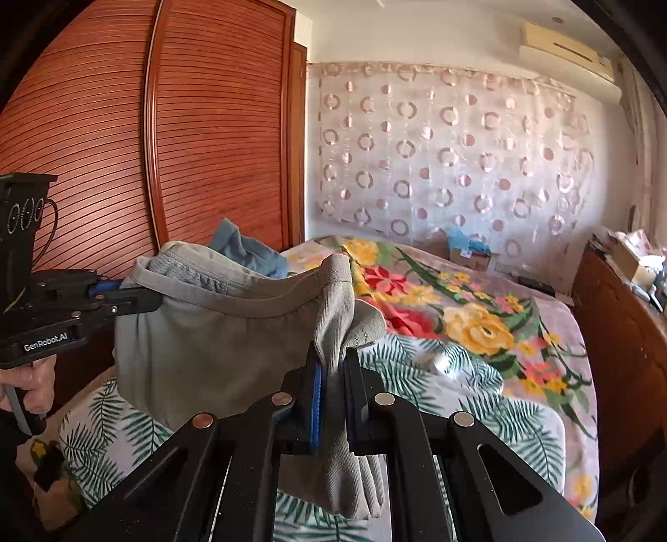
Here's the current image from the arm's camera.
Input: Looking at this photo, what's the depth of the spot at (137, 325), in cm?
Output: Around 15.1 cm
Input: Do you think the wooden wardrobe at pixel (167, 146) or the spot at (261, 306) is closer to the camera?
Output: The spot at (261, 306)
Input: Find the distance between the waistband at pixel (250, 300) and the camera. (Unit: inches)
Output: Around 6.5 in
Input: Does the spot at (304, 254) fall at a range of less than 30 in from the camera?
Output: No
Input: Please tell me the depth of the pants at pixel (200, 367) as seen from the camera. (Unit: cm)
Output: Around 16.2 cm
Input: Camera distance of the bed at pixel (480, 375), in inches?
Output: Around 22.6 in
